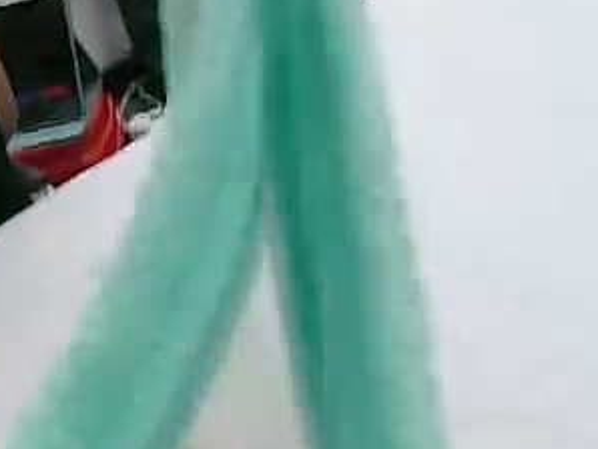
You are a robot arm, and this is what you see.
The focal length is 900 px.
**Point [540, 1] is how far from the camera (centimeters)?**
56.8

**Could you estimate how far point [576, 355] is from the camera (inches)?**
12.5

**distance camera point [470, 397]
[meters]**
0.315

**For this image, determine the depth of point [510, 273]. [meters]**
0.366

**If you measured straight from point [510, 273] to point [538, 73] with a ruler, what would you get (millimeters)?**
169

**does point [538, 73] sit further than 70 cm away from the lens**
No

